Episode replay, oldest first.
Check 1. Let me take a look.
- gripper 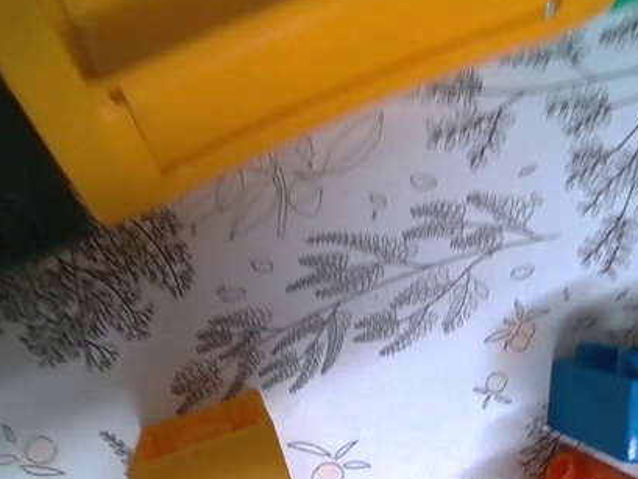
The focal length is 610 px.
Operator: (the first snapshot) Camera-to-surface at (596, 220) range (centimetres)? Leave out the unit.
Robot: 17.3
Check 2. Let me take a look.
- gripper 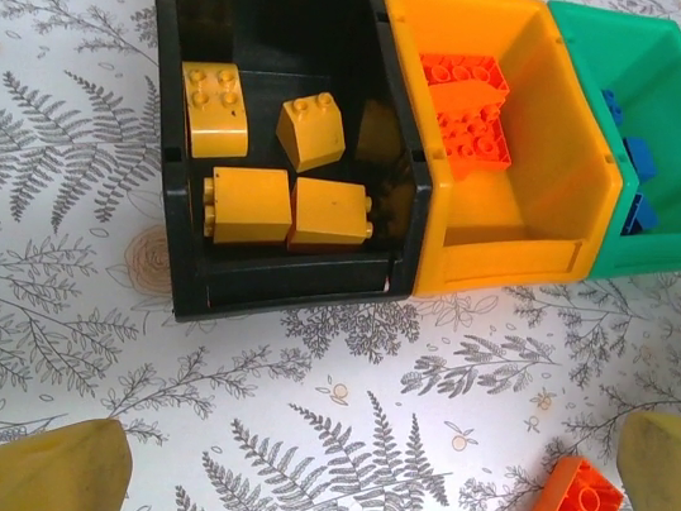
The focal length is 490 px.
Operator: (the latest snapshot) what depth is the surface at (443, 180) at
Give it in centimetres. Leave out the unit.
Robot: 23.5
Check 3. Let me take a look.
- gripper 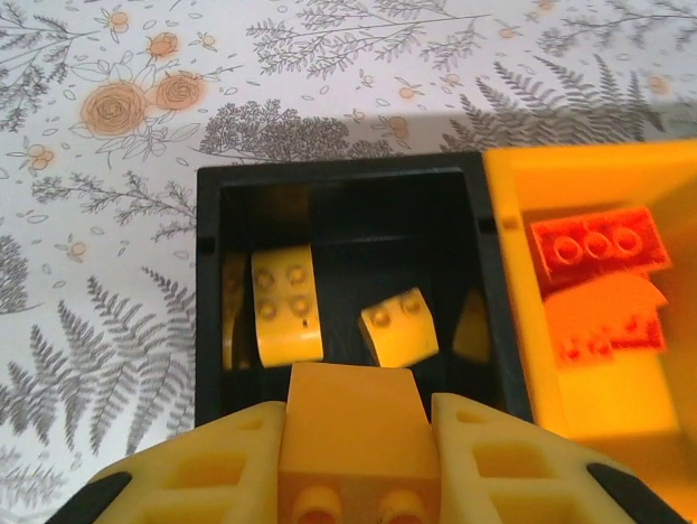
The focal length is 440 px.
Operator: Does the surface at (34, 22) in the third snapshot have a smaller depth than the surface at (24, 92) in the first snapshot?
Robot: Nope.
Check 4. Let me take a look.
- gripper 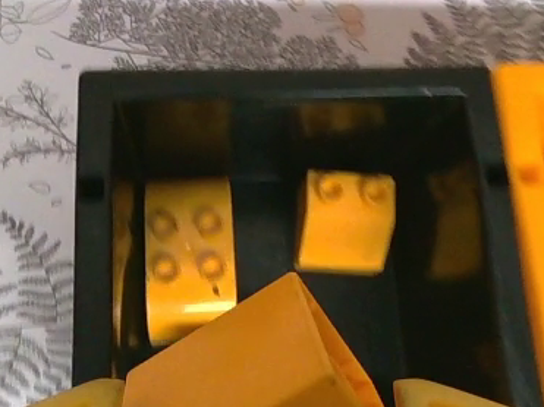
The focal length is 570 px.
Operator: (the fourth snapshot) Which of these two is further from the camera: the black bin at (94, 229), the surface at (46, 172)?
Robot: surface at (46, 172)
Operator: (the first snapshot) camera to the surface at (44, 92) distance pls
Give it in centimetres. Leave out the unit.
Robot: 9.4
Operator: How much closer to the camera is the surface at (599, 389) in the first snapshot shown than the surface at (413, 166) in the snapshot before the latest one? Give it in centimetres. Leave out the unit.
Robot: 3.4
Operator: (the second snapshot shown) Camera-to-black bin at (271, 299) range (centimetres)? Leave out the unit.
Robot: 24.0
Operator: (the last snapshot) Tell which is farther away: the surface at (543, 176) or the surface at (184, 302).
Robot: surface at (184, 302)
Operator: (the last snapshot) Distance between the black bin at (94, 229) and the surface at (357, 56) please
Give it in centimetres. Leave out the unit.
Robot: 15.6
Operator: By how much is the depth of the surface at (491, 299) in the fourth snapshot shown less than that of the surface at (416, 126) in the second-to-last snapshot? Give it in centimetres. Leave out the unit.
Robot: 12.2
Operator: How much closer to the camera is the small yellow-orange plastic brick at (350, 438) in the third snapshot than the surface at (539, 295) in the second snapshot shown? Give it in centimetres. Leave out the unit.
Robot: 24.4
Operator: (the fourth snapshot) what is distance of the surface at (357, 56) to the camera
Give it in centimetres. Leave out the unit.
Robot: 25.6
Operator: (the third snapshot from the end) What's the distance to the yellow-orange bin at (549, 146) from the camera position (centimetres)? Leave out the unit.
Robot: 31.0
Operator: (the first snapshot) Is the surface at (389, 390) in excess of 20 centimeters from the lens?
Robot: Nope.
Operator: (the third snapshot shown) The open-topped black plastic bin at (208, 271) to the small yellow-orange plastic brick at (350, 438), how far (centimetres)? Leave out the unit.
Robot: 10.5
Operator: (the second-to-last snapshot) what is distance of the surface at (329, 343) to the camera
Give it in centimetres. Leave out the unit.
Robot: 23.4
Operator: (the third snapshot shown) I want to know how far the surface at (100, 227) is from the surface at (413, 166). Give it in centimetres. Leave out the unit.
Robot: 18.6
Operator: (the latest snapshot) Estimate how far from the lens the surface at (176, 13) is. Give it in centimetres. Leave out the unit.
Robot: 25.1
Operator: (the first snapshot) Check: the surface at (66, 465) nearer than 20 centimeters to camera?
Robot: Yep.
